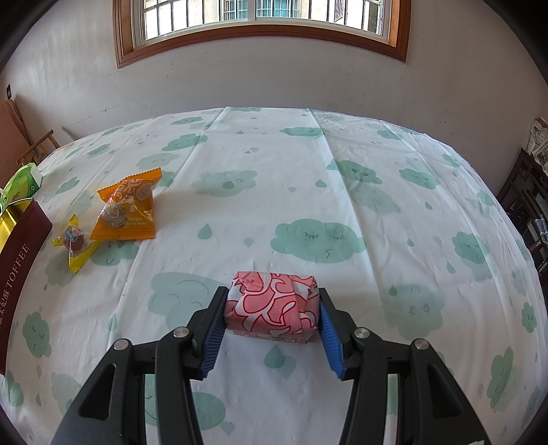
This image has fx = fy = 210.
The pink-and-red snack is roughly 4.7 cm across.
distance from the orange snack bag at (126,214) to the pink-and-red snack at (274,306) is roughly 14.3 cm
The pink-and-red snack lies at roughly 9.7 cm from the camera.
